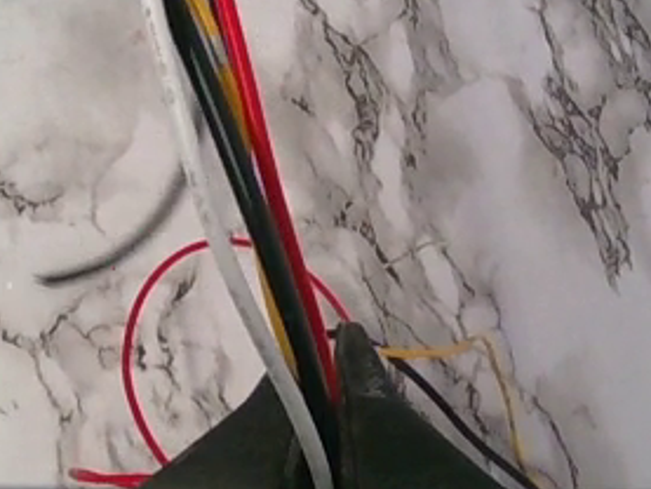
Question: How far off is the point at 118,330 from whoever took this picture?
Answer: 0.243 metres

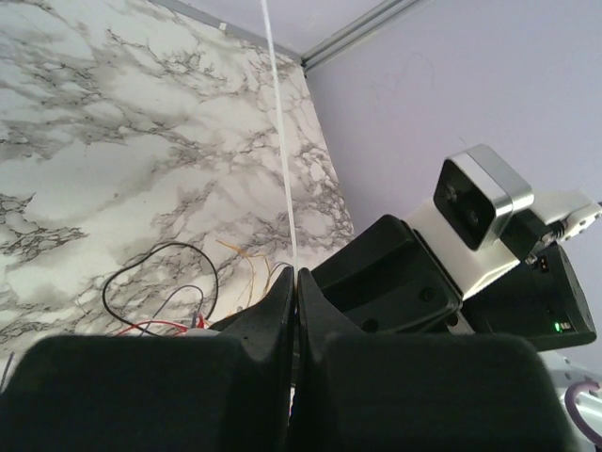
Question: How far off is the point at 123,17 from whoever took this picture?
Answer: 0.472 metres

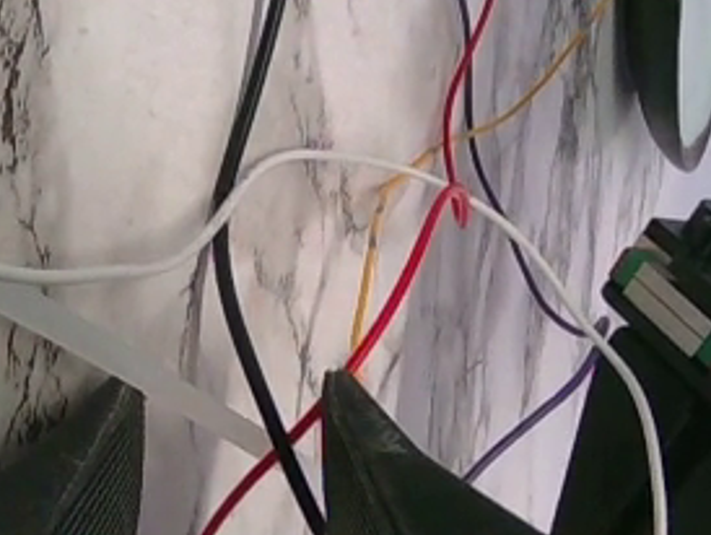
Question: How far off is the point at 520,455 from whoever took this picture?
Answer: 0.376 metres

